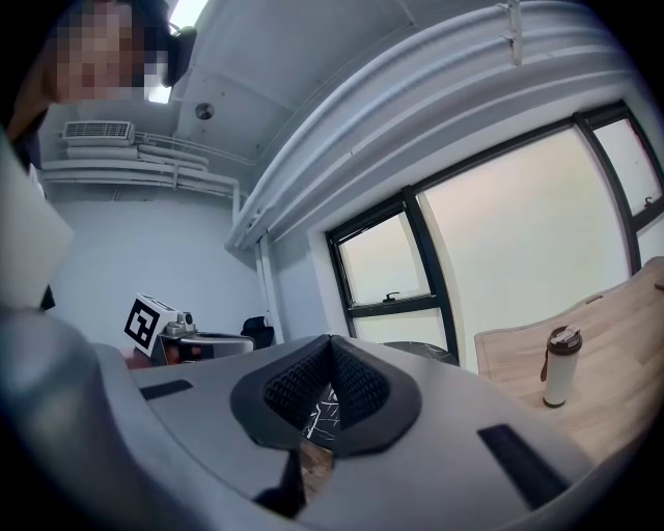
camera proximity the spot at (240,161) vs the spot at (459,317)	spot at (459,317)
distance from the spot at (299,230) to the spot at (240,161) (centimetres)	143
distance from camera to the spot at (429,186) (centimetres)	104
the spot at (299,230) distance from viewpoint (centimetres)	162
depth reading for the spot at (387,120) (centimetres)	68
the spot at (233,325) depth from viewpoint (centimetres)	165
